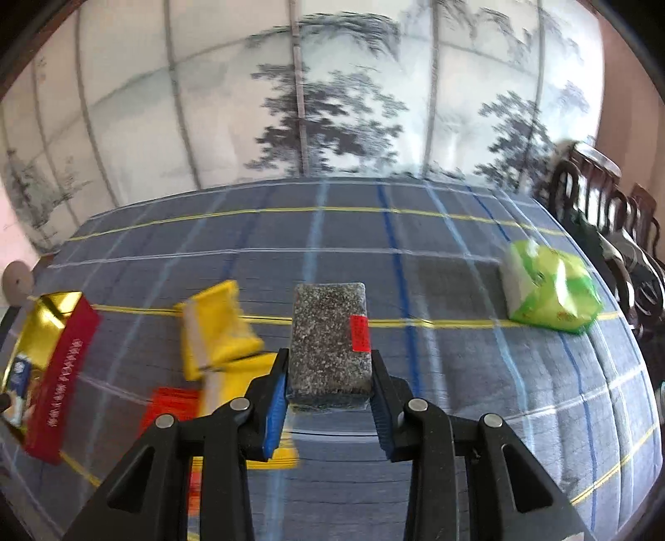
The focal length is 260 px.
Prompt: I want to know how far the point at (395,351) is from the camera. I need it in millimeters.
Response: Approximately 217 mm.

Prompt: Tell me: the point at (208,258) or the point at (139,218), which is nearer the camera?
Response: The point at (208,258) is closer.

Prompt: What is the distance between the camera and the point at (303,236) (millimeters)?
Response: Its depth is about 342 mm.

Prompt: Depth reading at the point at (376,160) (millimeters)?
Response: I'd say 888 mm.

